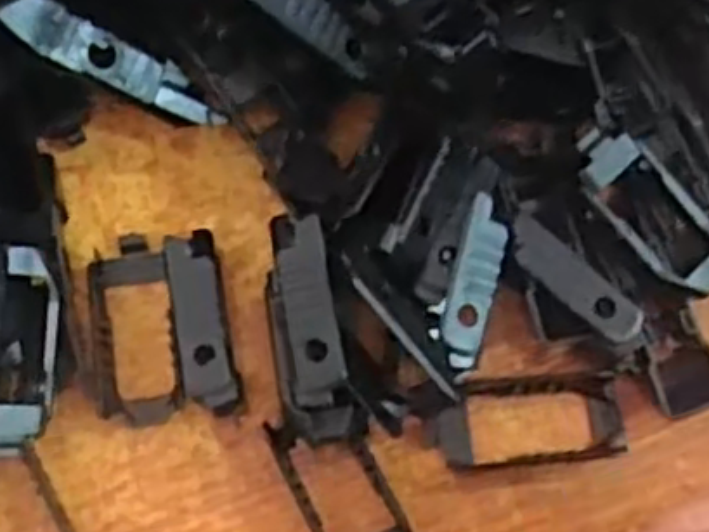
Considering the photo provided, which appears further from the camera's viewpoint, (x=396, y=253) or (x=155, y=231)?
(x=155, y=231)

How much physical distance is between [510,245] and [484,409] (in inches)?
1.76

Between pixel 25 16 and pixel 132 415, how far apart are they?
0.105m

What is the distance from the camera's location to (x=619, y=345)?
0.283 metres

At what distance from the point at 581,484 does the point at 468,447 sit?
0.101 ft

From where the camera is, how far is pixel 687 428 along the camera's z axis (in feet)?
0.972

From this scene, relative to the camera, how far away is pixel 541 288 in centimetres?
28.7

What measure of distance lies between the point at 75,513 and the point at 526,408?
0.121m

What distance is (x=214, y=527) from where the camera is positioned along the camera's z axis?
0.953 ft

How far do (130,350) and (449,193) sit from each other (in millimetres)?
94

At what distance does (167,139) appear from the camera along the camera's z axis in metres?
0.316

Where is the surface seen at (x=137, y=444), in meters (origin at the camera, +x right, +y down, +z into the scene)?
(-0.057, 0.047, 0.295)

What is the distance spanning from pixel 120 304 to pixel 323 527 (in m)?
0.081

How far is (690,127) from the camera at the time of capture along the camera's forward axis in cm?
30.0

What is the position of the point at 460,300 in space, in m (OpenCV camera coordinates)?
(0.026, 0.009, 0.281)

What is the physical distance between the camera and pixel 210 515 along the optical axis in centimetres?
29.1

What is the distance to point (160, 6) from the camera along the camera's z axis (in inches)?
11.53

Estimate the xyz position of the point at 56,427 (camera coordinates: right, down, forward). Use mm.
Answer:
(-78, 42, 296)

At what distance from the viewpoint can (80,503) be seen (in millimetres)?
291
